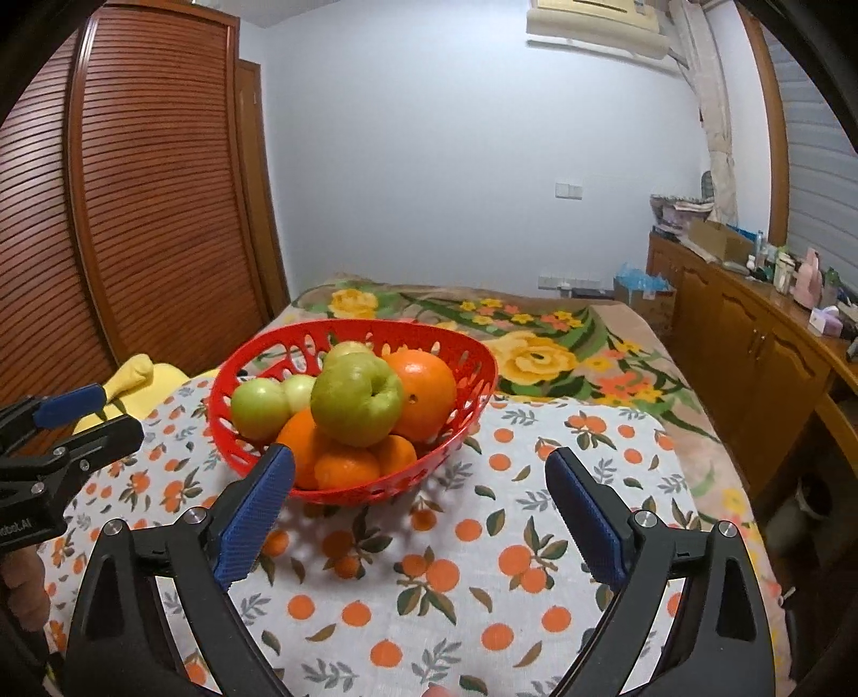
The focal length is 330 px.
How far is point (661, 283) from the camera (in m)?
1.44
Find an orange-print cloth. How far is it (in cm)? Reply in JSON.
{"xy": [463, 584], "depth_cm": 18.9}
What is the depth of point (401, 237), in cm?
205.2
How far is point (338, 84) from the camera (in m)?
1.53
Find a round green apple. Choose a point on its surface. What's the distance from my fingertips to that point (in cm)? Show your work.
Where the fingertips would meet: at (423, 446), depth ≈ 12.9 cm
Round green apple: at (359, 395), depth ≈ 19.2 cm
Forward = object depth - fingertip depth = 19.2 - 12.9 = 6.3 cm
Right of the fingertips ≈ -3.8 cm
Down from the fingertips ≈ -1.3 cm
Distance = sqrt(forward^2 + right^2 + down^2) = sqrt(6.3^2 + (-3.8)^2 + (-1.3)^2) = 7.5 cm
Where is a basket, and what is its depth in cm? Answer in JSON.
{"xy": [308, 342], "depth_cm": 37.4}
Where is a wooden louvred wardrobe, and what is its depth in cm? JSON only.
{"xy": [147, 257], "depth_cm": 68.2}
